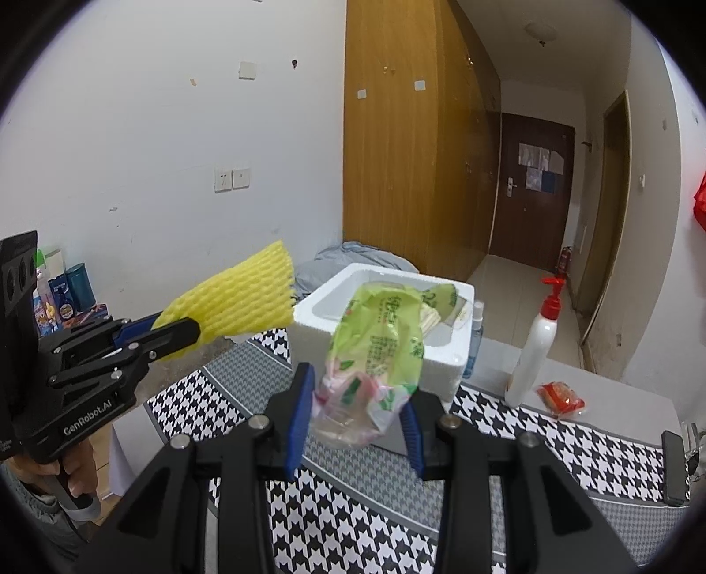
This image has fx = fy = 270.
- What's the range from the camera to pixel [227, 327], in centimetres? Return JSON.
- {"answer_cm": 15.6}
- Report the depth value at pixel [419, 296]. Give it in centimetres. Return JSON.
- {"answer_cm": 11.0}
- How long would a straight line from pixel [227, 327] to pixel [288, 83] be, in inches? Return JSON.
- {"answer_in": 54.5}
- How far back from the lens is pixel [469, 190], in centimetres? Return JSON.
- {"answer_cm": 184.6}
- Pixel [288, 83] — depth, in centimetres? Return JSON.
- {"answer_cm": 98.3}
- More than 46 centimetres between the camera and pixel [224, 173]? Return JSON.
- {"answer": true}
